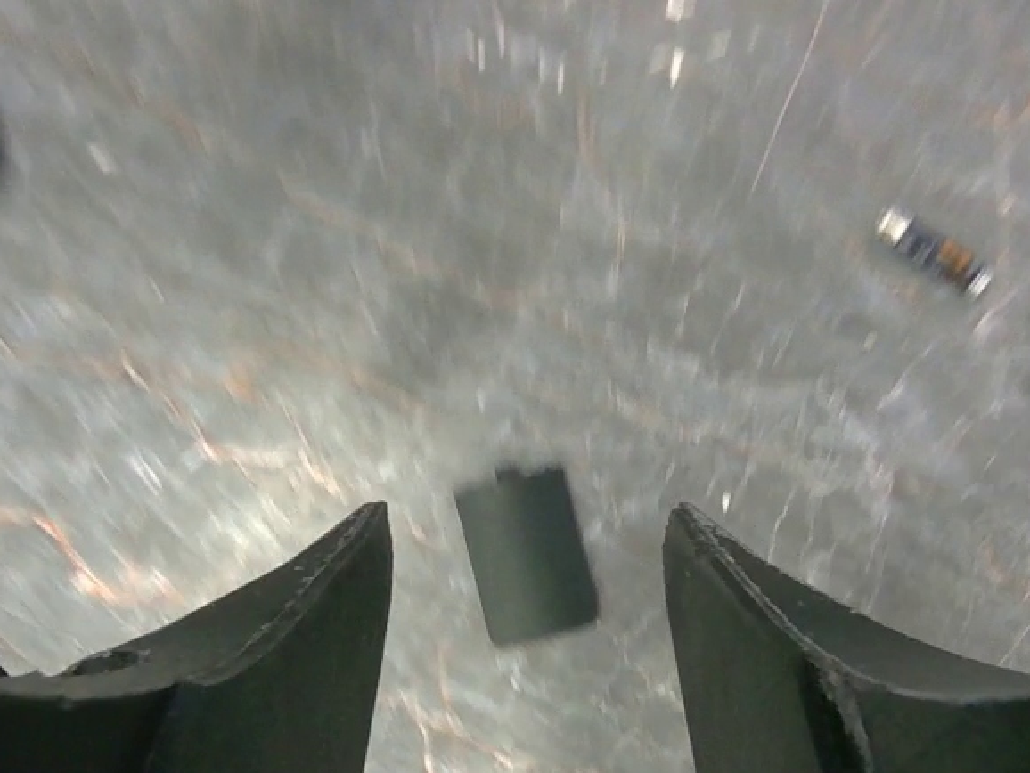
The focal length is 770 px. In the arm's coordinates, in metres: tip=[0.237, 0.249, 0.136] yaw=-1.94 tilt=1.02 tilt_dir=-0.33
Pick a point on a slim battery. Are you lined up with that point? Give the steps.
Slim battery: pixel (920, 244)
Spot straight below the gripper: (557, 523)
Error right in the image ≈ 0.125 m
Error up in the image ≈ 0.095 m
Image right, in the arm's axes = (cos(yaw), sin(yaw)) = (cos(-1.94), sin(-1.94)) = (-0.361, -0.933)
Image up, in the arm's axes = (-sin(yaw), cos(yaw)) = (0.933, -0.361)
Move = error right × image right + error up × image up = 0.125 × (-0.361, -0.933) + 0.095 × (0.933, -0.361) = (0.044, -0.151) m
Target = tip + move = (0.237, 0.249) + (0.044, -0.151) = (0.281, 0.098) m
Distance to move = √(0.044² + (-0.151)²) = 0.157 m
Lined up (within 0.02 m)? 0.157 ≥ 0.02, so no
